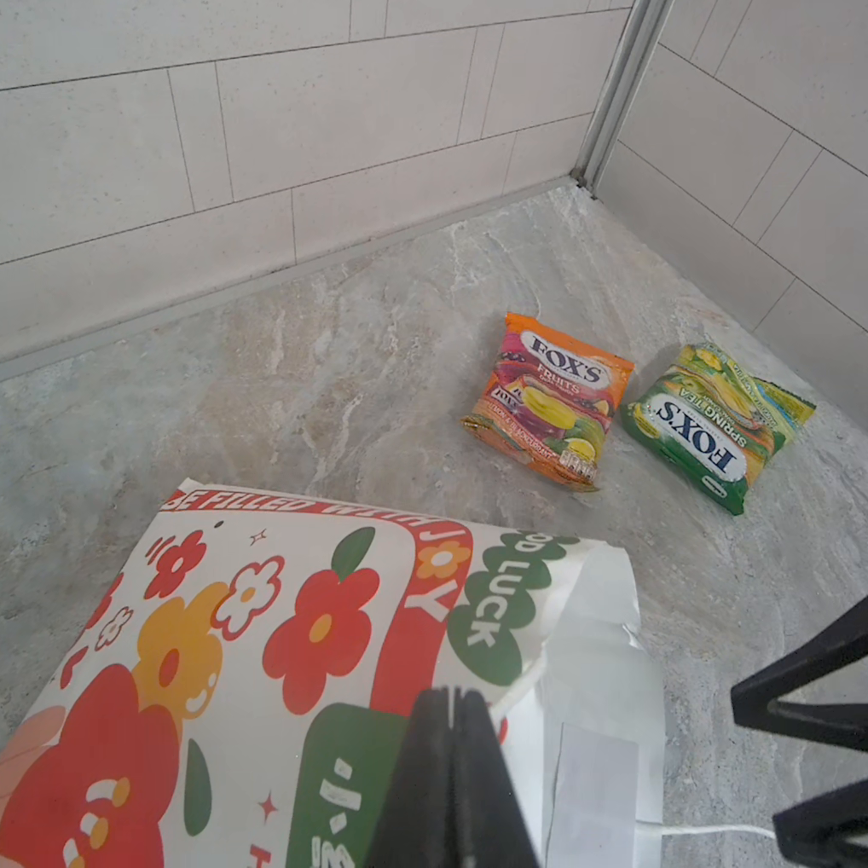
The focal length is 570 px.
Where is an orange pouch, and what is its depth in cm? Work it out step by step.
Pixel: (542, 414)
Endpoints: (490, 377), (609, 427)
Size in the image = √((609 − 490)² + (427 − 377)²) = 129 px
Real size ≈ 11.9 cm
Distance from the camera = focal length × real size / size in the image = 570 × 11.9 / 129 = 52.6 cm
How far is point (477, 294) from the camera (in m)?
0.64
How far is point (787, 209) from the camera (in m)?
0.66
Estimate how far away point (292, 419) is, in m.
0.50
